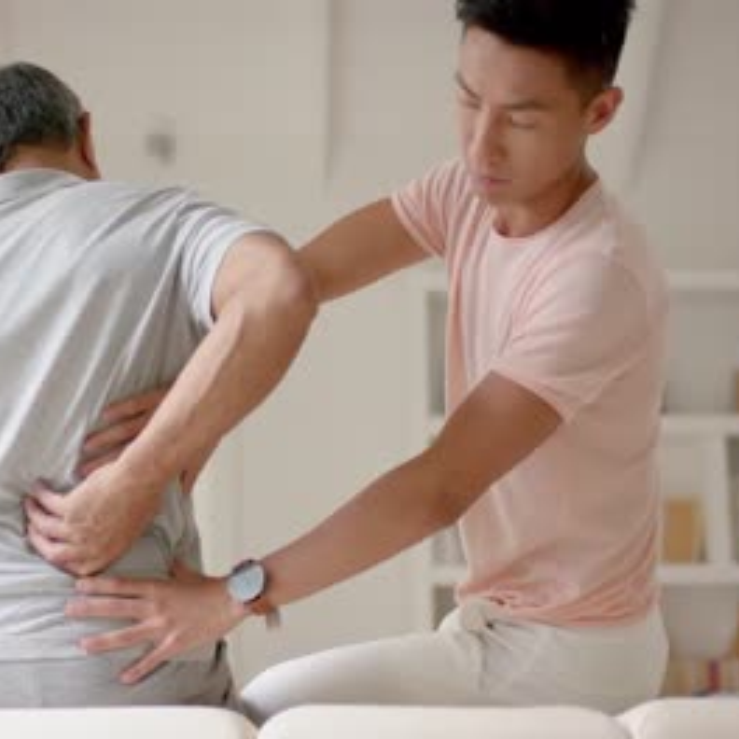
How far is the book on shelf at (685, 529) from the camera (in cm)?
498.8
